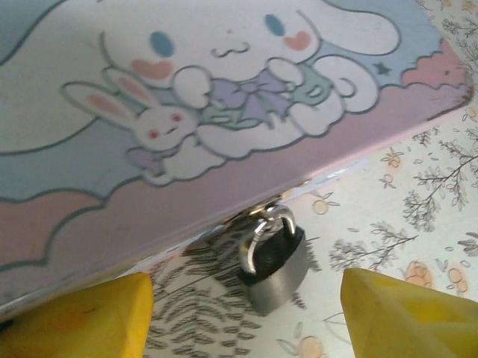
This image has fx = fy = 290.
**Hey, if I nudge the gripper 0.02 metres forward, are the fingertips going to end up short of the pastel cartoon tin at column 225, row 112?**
No

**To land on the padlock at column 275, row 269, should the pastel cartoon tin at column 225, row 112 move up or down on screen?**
Down

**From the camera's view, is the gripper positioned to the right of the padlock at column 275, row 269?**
No

